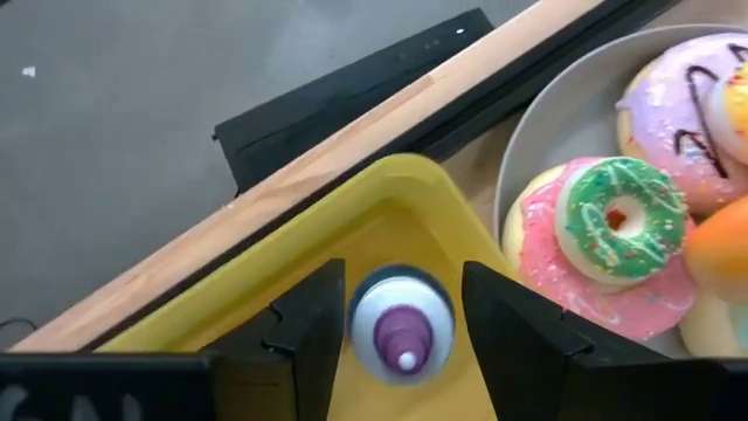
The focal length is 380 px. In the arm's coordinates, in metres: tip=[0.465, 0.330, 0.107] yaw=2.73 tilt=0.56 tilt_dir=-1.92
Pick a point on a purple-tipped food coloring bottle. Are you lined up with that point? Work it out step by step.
Purple-tipped food coloring bottle: at (401, 325)
Going straight down, the gripper lands at: (411, 279)
Gap right in the image ≈ -0.004 m
Gap up in the image ≈ -0.011 m
Image right, in the arm's axes = (cos(yaw), sin(yaw)) = (cos(2.73), sin(2.73)) = (-0.916, 0.400)
Image up, in the arm's axes = (-sin(yaw), cos(yaw)) = (-0.400, -0.916)
Move = gap right · image right + gap up · image up = -0.004 · (-0.916, 0.400) + (-0.011) · (-0.400, -0.916) = (0.008, 0.008) m
Target = tip + move = (0.465, 0.330) + (0.008, 0.008) = (0.473, 0.338) m
Distance to move = √(0.008² + 0.008²) = 0.011 m
Lined up (within 0.02 m)? 0.011 < 0.02, so yes
